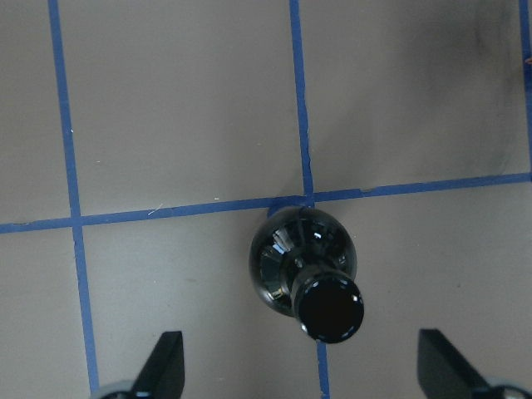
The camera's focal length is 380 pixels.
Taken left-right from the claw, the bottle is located 7 mm right.
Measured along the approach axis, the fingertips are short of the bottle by 62 mm.
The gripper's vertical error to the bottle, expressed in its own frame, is 21 mm up.
